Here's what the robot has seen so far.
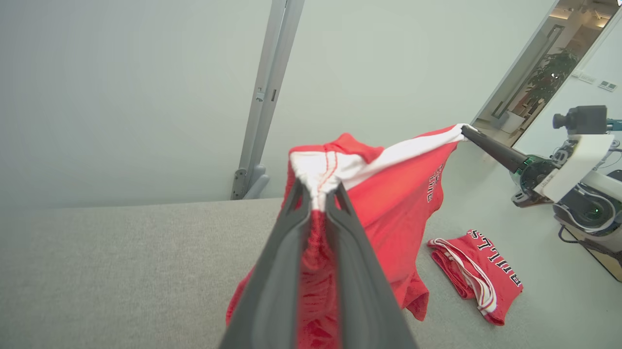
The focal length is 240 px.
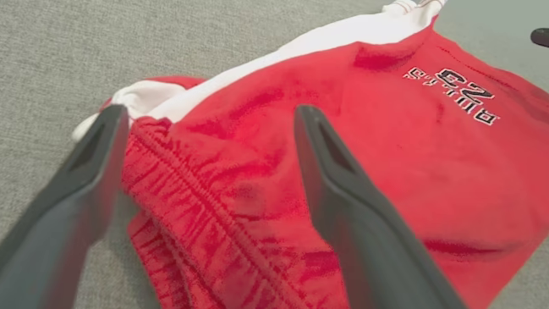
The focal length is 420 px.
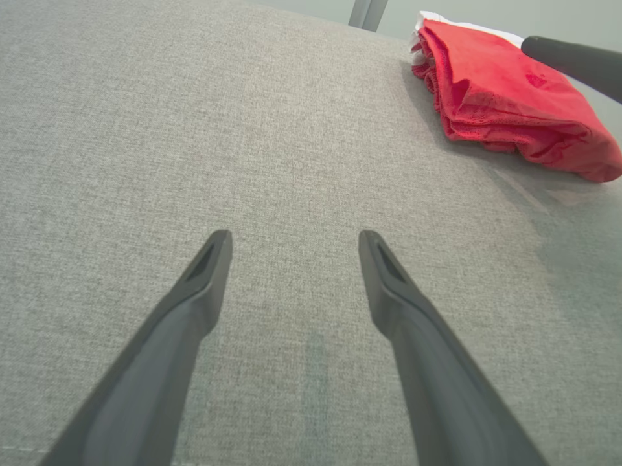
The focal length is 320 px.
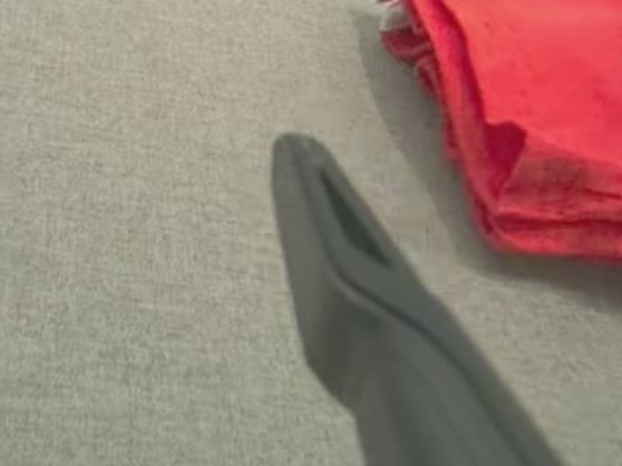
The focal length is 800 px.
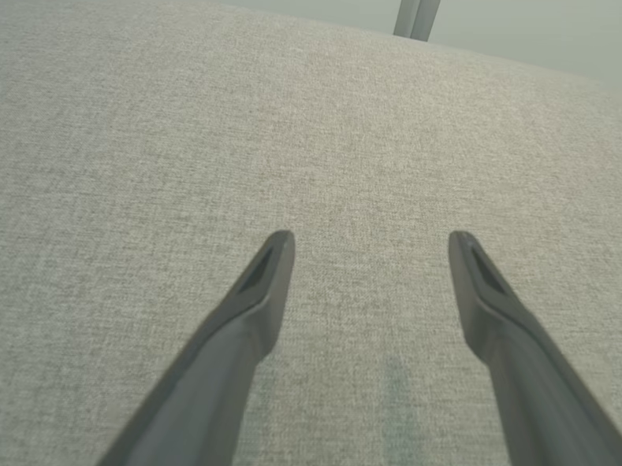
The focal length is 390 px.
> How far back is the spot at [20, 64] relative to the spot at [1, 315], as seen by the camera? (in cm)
About 9.6 centimetres
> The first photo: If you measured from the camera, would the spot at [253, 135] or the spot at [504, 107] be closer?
The spot at [253, 135]
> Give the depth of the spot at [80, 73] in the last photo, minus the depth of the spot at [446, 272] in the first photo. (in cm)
-22.7 centimetres
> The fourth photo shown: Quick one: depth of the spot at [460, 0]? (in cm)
About 29.7 centimetres
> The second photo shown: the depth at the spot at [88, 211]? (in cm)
About 7.5 centimetres
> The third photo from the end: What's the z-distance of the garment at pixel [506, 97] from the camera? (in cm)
About 21.3 centimetres
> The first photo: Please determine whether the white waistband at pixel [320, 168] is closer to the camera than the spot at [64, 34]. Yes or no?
Yes
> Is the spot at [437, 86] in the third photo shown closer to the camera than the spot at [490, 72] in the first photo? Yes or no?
Yes
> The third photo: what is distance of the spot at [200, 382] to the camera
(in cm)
About 12.4 centimetres
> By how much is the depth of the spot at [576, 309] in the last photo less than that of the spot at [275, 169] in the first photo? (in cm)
67.2 centimetres
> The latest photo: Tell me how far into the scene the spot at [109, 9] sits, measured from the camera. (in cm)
About 30.7 centimetres
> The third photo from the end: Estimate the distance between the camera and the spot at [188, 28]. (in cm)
About 26.1 centimetres
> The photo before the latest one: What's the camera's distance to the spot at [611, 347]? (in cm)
About 26.8 centimetres
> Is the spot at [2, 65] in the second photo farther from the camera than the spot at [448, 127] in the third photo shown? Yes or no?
No
